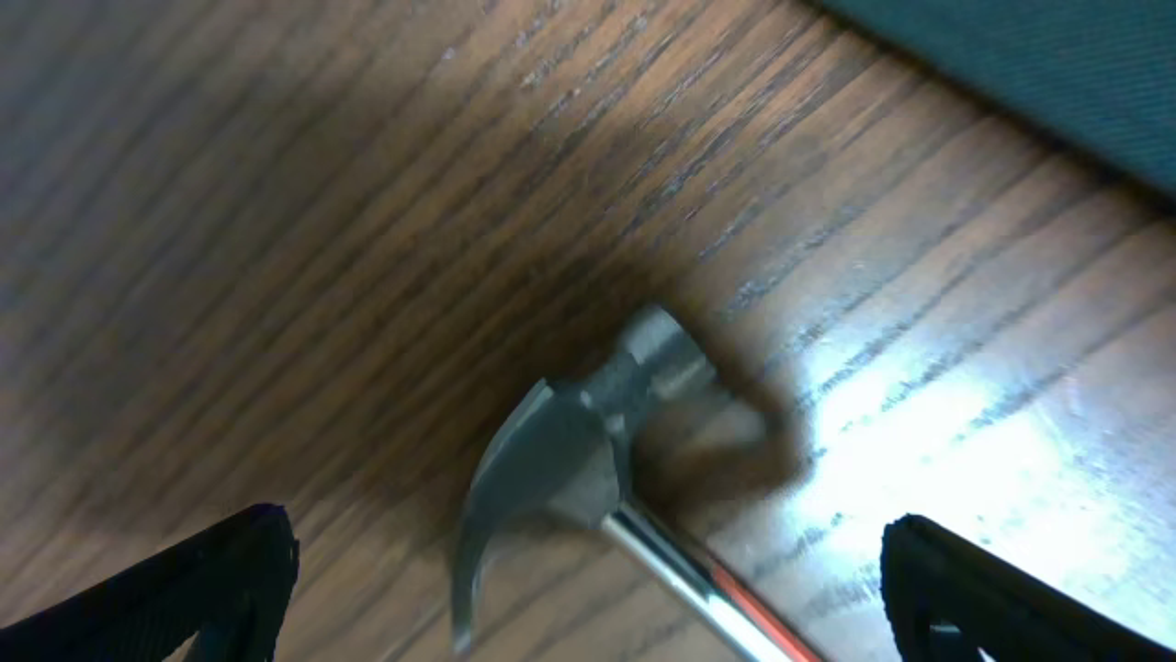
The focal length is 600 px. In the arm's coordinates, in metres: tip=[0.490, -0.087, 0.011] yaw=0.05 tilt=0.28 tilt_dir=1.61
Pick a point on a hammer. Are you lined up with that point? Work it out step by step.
Hammer: pixel (554, 467)
Spot straight below the gripper: (586, 519)
Offset right in the picture ≈ -0.005 m
Offset up in the picture ≈ 0.010 m
Picture right, in the arm's axes = (cos(yaw), sin(yaw)) = (cos(0.05), sin(0.05)) = (0.999, 0.050)
Picture up, in the arm's axes = (-sin(yaw), cos(yaw)) = (-0.050, 0.999)
Move = offset right × picture right + offset up × picture up = -0.005 × (0.999, 0.050) + 0.010 × (-0.050, 0.999) = (-0.005, 0.010) m
New position = tip + move = (0.490, -0.087) + (-0.005, 0.010) = (0.485, -0.077) m
Distance to move = √((-0.005)² + 0.010²) = 0.011 m
Lined up (within 0.02 m)? 0.011 < 0.02, so yes
